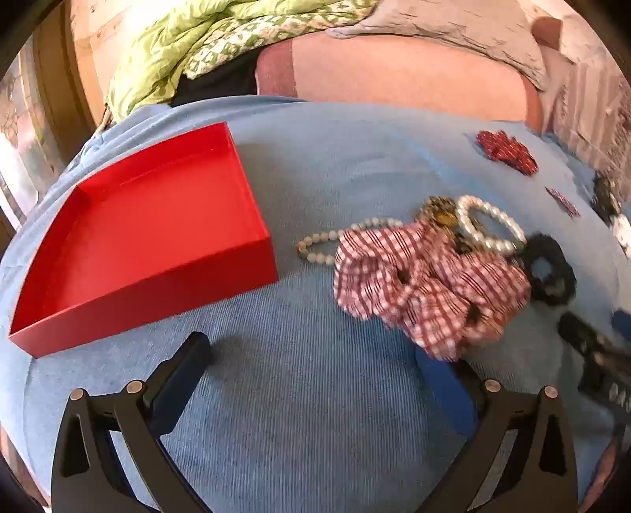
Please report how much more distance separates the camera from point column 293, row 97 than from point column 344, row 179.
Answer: Looks like 24.3 cm.
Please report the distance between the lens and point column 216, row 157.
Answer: The depth is 25.7 cm.
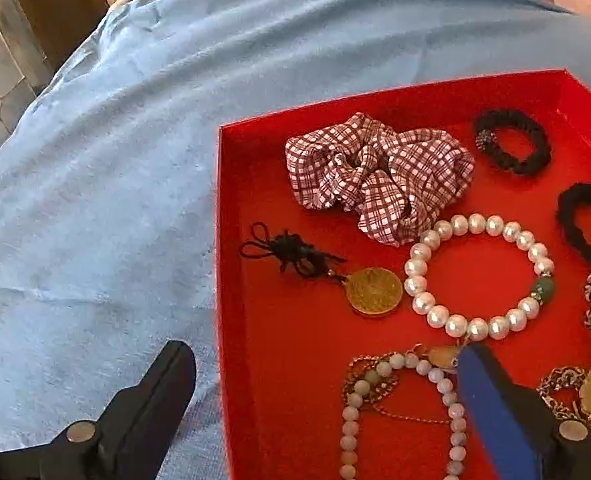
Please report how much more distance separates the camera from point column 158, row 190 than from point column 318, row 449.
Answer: Looks like 11.7 cm.
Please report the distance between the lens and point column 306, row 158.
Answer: The depth is 20.1 cm.
